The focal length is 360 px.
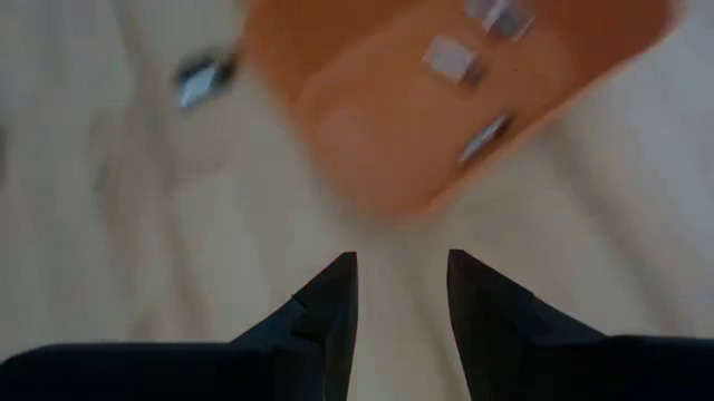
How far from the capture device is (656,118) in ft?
0.795

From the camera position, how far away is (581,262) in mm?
226

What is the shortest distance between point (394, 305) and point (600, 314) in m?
0.125

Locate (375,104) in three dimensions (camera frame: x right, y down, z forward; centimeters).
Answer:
(1.1, -6.9, 25.1)

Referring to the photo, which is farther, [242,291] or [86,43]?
[86,43]

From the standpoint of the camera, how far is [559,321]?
0.063m

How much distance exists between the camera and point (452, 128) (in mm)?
244

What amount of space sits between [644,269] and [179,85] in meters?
0.337

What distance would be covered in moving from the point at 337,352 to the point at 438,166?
0.184 metres

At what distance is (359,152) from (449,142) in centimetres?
6.0

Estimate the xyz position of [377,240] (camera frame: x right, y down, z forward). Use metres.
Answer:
(0.011, 0.023, 0.234)

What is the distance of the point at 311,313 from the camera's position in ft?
0.220

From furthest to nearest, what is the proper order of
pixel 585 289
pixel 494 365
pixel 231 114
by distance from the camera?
pixel 231 114 → pixel 585 289 → pixel 494 365

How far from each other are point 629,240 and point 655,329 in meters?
0.054

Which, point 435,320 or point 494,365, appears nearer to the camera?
point 494,365

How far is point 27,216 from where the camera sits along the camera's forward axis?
0.816 feet

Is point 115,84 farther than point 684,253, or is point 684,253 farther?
point 115,84

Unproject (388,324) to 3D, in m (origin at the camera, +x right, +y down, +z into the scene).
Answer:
(0.018, 0.075, 0.223)

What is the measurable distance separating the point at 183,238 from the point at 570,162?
26.2cm

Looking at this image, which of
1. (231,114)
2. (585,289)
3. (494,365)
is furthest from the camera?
(231,114)

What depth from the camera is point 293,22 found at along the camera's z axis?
8.37 inches

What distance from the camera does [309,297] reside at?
0.074 meters

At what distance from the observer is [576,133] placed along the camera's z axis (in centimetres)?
24.3
